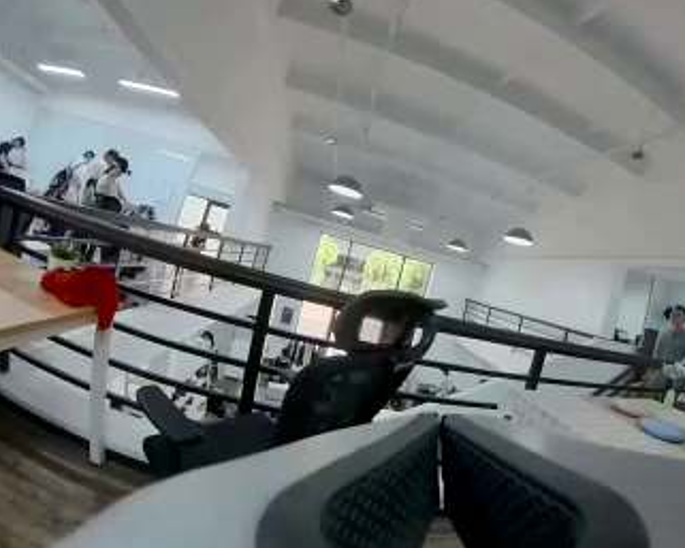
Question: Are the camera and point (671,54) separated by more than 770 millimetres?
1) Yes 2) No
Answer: 1

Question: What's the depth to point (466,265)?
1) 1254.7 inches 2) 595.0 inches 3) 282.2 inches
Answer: 3

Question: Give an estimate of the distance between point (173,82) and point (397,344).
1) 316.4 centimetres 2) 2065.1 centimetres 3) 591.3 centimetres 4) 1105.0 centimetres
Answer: 1

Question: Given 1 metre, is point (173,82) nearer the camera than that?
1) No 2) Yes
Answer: 1

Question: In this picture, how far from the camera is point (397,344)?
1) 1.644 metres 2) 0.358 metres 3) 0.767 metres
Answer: 3

